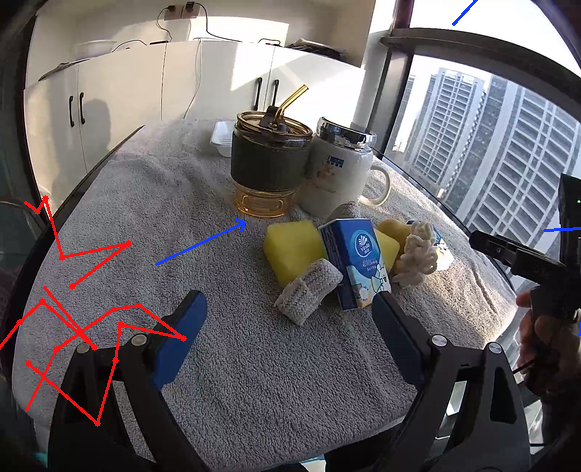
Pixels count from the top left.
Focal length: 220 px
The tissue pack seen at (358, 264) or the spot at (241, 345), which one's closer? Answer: the spot at (241, 345)
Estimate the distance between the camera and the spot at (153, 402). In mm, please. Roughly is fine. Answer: 39 millimeters
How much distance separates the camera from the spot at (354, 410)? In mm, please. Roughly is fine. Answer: 116 millimeters
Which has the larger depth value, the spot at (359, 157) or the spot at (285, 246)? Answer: the spot at (359, 157)
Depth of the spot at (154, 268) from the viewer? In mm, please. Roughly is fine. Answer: 180 millimeters
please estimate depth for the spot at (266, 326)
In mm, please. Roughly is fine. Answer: 163 millimeters
